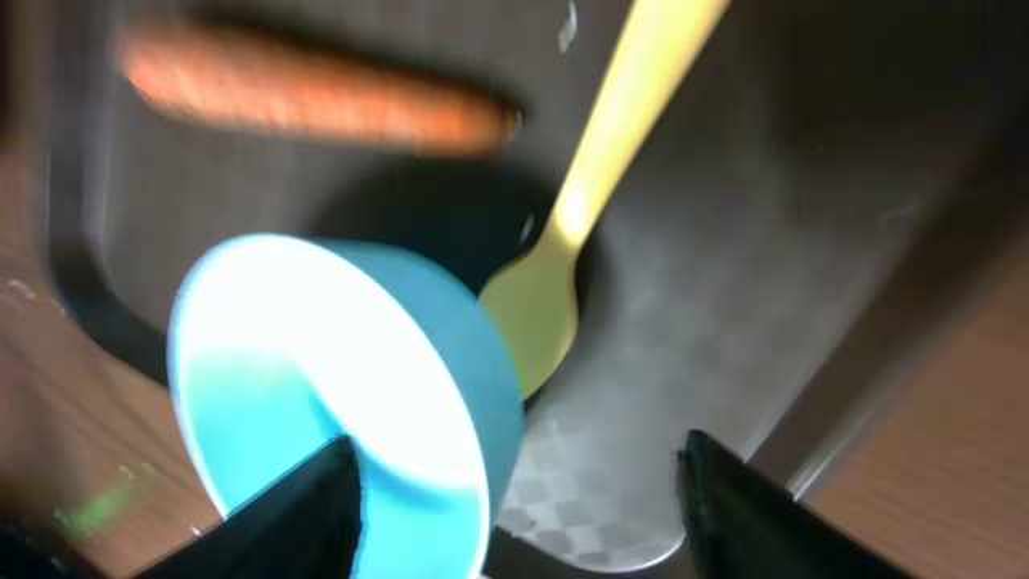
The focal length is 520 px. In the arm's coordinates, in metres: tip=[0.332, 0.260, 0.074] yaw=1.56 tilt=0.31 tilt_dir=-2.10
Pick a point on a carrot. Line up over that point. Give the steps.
Carrot: at (222, 78)
Spot straight below the gripper: (576, 330)
Error right in the picture ~ -0.112 m
Error up in the picture ~ 0.078 m
Picture right, in the arm's axes = (cos(yaw), sin(yaw)) = (cos(1.56), sin(1.56)) = (0.011, 1.000)
Picture up, in the arm's axes = (-sin(yaw), cos(yaw)) = (-1.000, 0.011)
Move = error right * picture right + error up * picture up = -0.112 * (0.011, 1.000) + 0.078 * (-1.000, 0.011) = (-0.079, -0.111) m
Goal = tip + move = (0.332, 0.260) + (-0.079, -0.111) = (0.253, 0.149) m
Distance to move = sqrt((-0.079)**2 + (-0.111)**2) = 0.136 m
Lined up before moving (within 0.02 m)? 0.136 >= 0.02, so no
